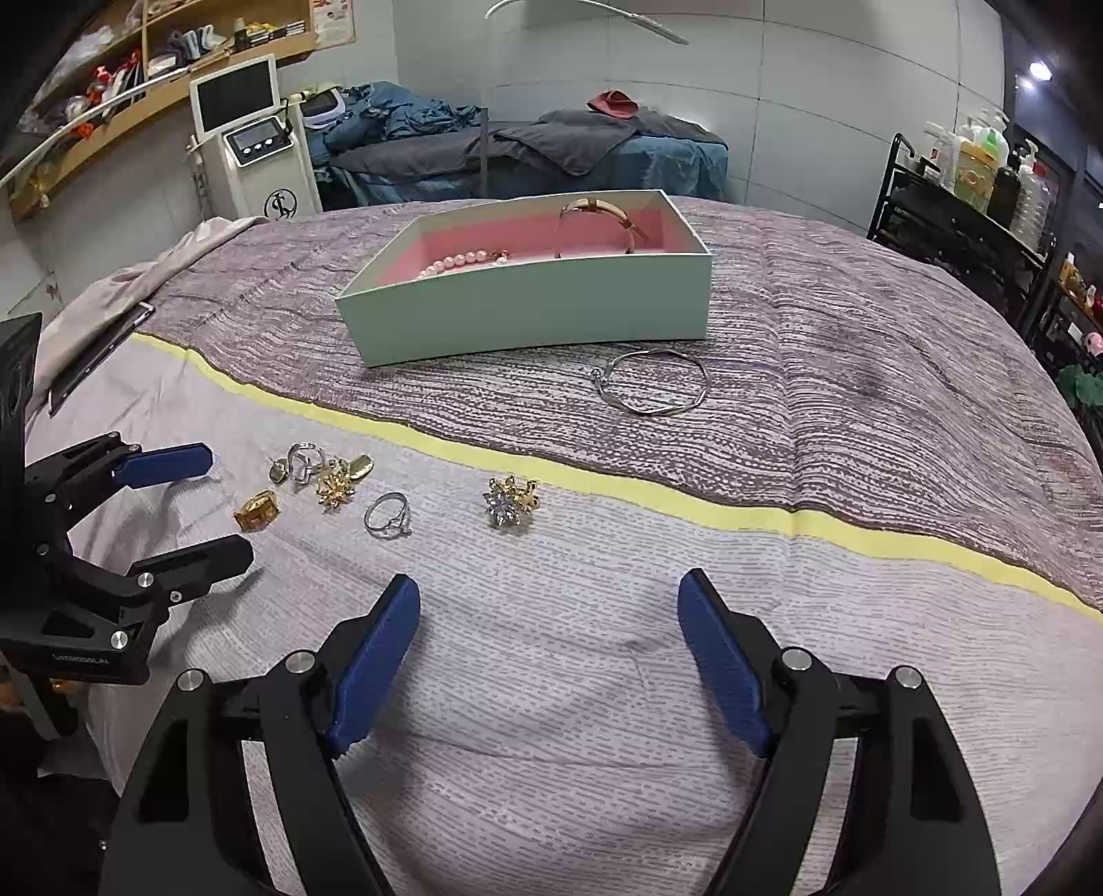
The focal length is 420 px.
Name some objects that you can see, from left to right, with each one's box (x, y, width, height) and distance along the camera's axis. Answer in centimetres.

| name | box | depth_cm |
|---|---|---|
| green pink box | [336, 190, 376, 177] | 18.8 |
| silver ring | [363, 491, 49, 49] | 15.0 |

